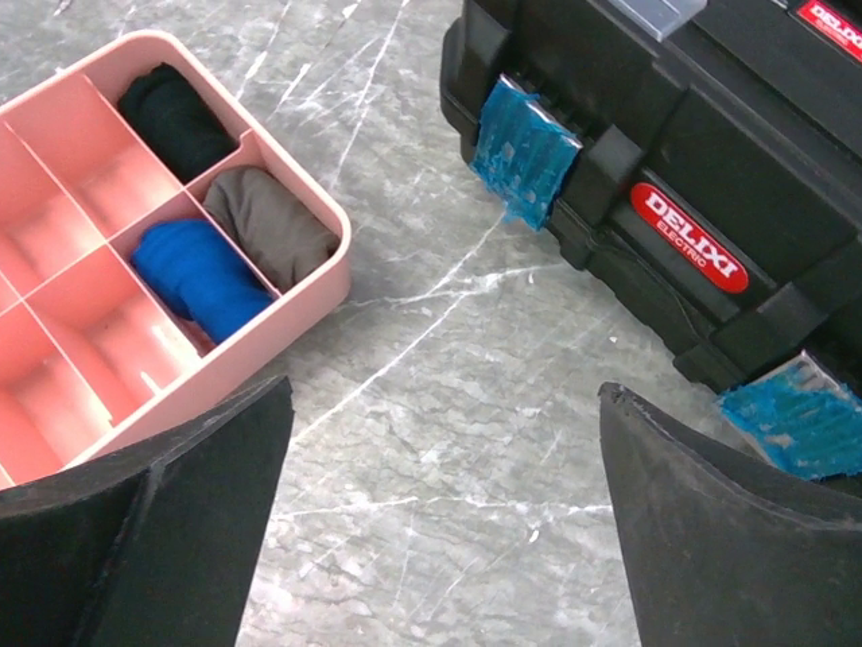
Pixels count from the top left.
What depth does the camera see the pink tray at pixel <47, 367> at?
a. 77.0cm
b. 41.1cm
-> b. 41.1cm
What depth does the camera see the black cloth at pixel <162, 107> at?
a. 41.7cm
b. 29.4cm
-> a. 41.7cm
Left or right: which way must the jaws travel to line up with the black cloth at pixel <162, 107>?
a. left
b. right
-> a. left
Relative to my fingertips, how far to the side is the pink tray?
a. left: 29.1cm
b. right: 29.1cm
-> a. left: 29.1cm
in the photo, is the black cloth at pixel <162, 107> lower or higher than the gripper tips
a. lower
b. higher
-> b. higher
